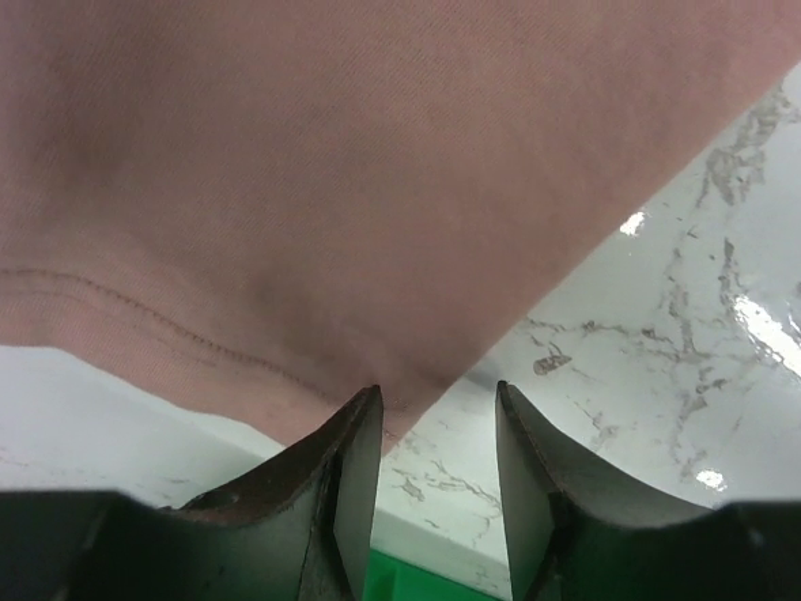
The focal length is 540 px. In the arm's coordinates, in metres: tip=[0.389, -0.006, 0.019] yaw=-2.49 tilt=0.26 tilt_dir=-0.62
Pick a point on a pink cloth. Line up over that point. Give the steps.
Pink cloth: at (276, 207)
Where the gripper would land: (438, 381)
Gap right in the picture ≈ -0.036 m
Gap up in the picture ≈ 0.055 m
Picture right, in the arm's axes = (cos(yaw), sin(yaw)) = (cos(-2.49), sin(-2.49)) = (-0.795, -0.606)
Picture up, in the arm's axes = (-sin(yaw), cos(yaw)) = (0.606, -0.795)
Move = gap right × picture right + gap up × picture up = -0.036 × (-0.795, -0.606) + 0.055 × (0.606, -0.795) = (0.062, -0.022) m
New position = tip + move = (0.389, -0.006) + (0.062, -0.022) = (0.451, -0.028) m
Length of the move = √(0.062² + (-0.022)²) = 0.066 m
Lined up to begin with (within 0.02 m)? 0.066 ≥ 0.02, so no
